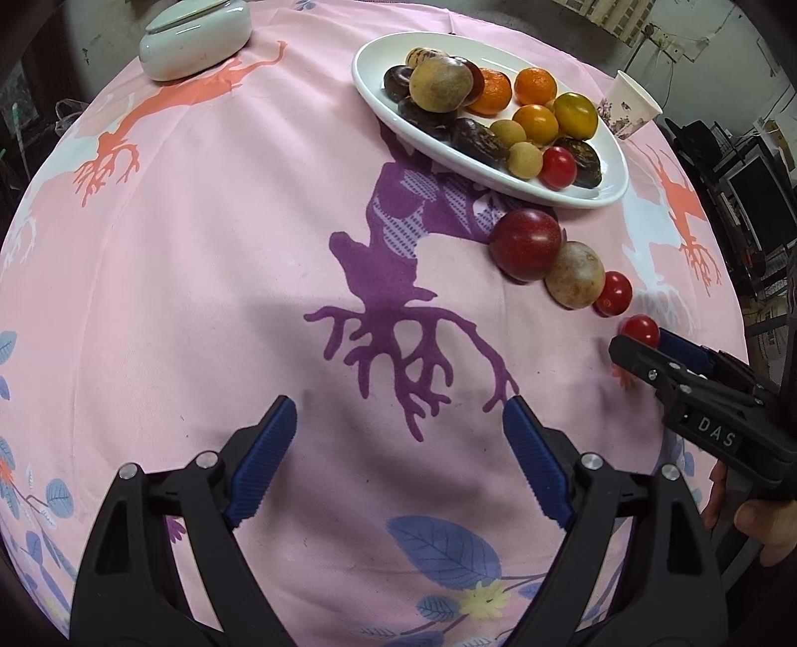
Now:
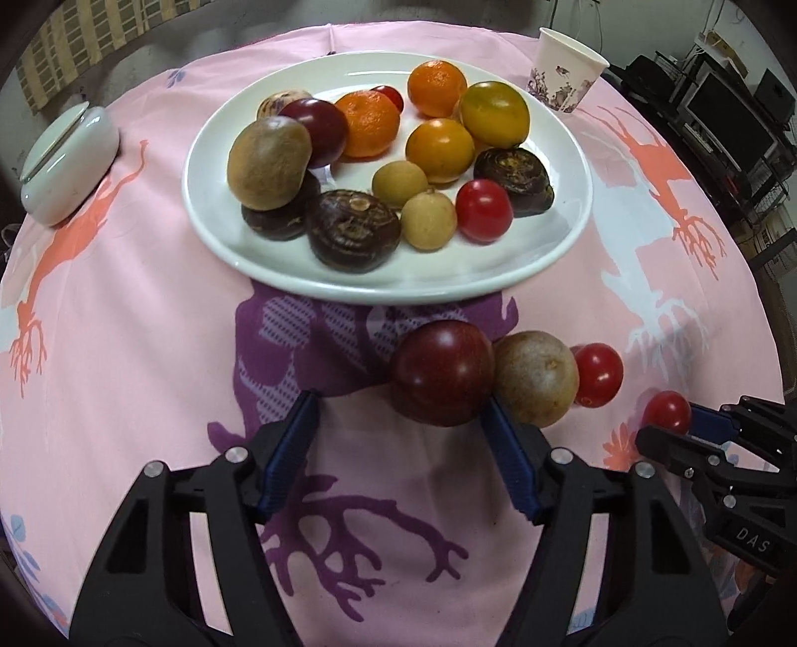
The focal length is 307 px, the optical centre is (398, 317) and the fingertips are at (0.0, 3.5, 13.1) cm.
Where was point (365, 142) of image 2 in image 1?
[488, 103]
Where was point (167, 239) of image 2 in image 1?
[315, 108]
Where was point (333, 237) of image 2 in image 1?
[475, 140]
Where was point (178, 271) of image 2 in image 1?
[325, 131]
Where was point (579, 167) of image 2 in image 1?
[621, 169]
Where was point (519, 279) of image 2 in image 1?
[578, 205]
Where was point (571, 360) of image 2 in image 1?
[601, 264]
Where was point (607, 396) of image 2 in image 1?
[619, 308]
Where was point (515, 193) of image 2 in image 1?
[579, 166]
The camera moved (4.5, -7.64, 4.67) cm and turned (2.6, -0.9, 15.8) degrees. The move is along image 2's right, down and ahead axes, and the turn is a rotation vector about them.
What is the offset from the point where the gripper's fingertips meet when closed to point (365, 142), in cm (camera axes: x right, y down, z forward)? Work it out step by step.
Same point in image 1: (488, 103)
Lens distortion: too large to triangulate
Depth ≈ 15.5 cm
Right of the camera ≈ -1.9 cm
Down from the camera ≈ -10.0 cm
Offset = (right, down, depth) - fingertips = (-1.9, -10.0, 15.5) - (0.0, 3.5, 13.1) = (-1.9, -13.5, 2.4) cm
Would the fingertips close on that exact spot? no
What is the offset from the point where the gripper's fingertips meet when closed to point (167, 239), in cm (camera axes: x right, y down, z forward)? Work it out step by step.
Same point in image 1: (315, 108)
Lens distortion: too large to triangulate
Depth ≈ 14.6 cm
Right of the camera ≈ -14.4 cm
Down from the camera ≈ -4.8 cm
Offset = (right, down, depth) - fingertips = (-14.4, -4.8, 14.6) - (0.0, 3.5, 13.1) = (-14.4, -8.3, 1.5) cm
Would the fingertips close on that exact spot? no
